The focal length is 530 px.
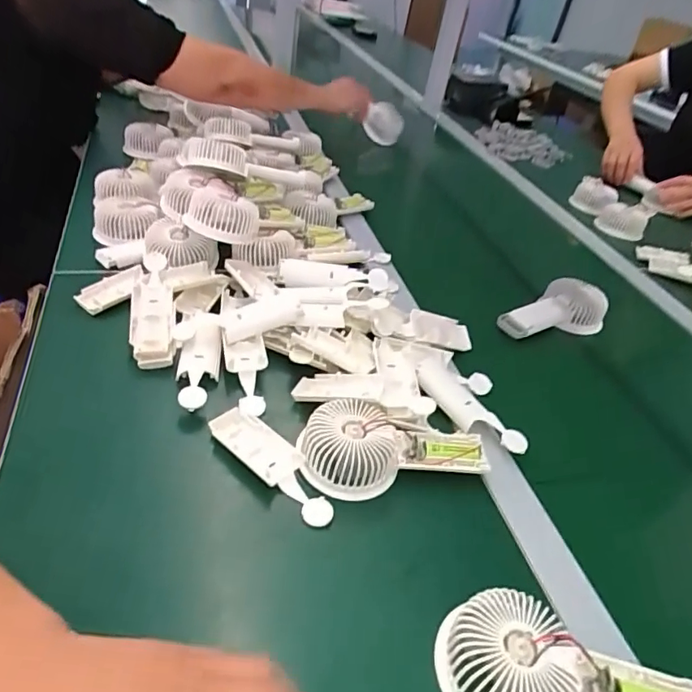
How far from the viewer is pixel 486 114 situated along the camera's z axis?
1.492m

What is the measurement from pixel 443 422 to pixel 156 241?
0.412 m

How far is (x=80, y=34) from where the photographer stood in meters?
0.875

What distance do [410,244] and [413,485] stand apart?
102.5 centimetres

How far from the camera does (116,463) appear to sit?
46.1 centimetres

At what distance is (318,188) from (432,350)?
409 mm

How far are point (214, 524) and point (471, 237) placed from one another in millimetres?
1011

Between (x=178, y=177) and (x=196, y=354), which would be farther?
(x=178, y=177)

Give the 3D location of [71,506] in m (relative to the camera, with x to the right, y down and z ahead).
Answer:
(-0.228, 0.134, 0.439)

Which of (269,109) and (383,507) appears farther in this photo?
(269,109)

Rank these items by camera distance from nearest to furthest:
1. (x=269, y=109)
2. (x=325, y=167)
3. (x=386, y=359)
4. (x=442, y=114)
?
(x=386, y=359) < (x=325, y=167) < (x=269, y=109) < (x=442, y=114)

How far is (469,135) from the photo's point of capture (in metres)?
1.299

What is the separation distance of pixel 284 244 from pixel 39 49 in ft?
2.200

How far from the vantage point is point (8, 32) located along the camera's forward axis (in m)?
0.951

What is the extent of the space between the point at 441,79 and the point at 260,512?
2185mm

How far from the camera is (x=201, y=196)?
66.5 cm

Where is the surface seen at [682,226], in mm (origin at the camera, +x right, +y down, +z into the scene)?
(655, -233, 1024)

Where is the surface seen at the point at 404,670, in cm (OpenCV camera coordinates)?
(4.2, 23.3, 37.8)

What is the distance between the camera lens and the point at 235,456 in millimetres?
448

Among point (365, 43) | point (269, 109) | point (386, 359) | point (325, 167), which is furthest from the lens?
point (365, 43)

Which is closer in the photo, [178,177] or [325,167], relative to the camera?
[178,177]

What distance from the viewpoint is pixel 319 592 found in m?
0.404

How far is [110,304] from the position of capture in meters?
0.598
